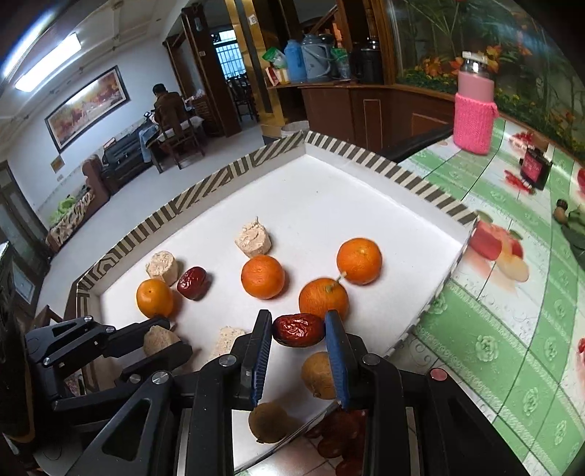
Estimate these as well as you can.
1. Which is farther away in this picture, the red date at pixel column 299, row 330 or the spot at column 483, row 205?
spot at column 483, row 205
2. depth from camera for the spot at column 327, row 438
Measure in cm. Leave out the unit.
10.1
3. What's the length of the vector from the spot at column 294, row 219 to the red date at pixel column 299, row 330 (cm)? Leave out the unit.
12.3
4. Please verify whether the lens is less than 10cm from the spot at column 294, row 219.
no
